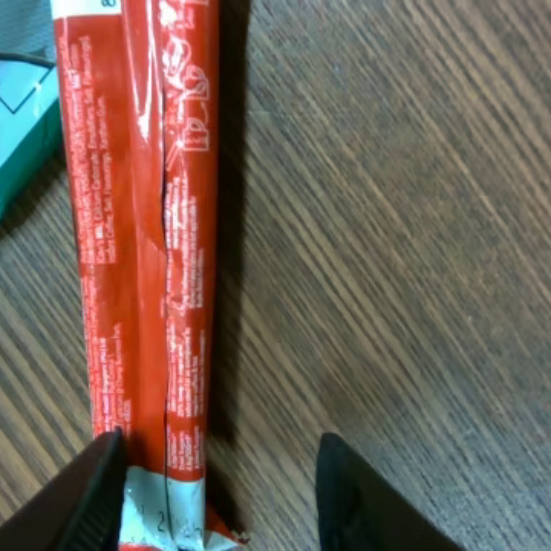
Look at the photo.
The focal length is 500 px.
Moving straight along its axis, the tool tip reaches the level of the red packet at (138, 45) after 2 centimetres.
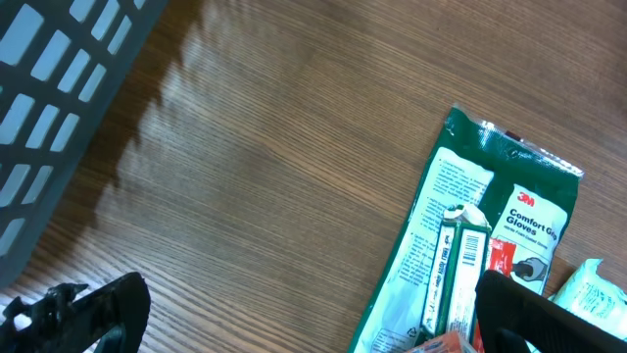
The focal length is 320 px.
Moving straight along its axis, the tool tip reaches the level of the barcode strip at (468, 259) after 12 centimetres.
